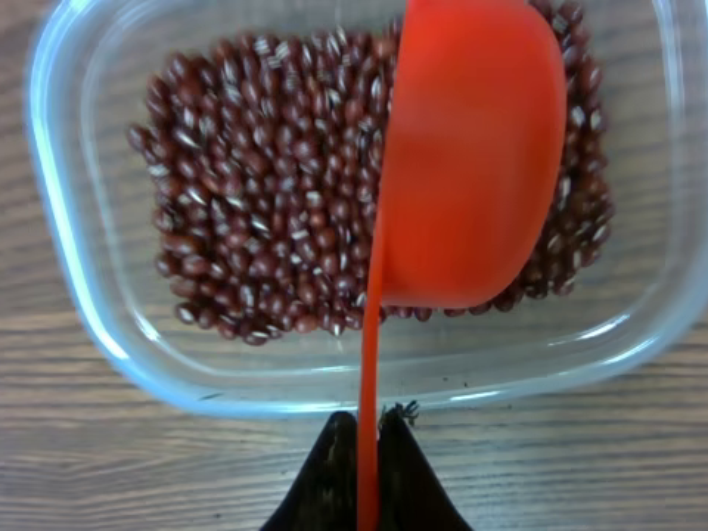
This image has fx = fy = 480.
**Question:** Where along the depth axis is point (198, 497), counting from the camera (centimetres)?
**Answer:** That's 22 cm.

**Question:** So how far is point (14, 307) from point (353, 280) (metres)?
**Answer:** About 0.17 m, straight-line.

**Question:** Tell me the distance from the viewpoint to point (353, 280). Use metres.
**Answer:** Maybe 0.15 m.

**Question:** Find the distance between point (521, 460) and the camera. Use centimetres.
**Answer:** It's about 19 cm away.

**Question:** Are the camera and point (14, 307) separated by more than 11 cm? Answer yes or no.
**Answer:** yes

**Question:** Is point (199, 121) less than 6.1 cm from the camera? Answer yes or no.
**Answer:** no

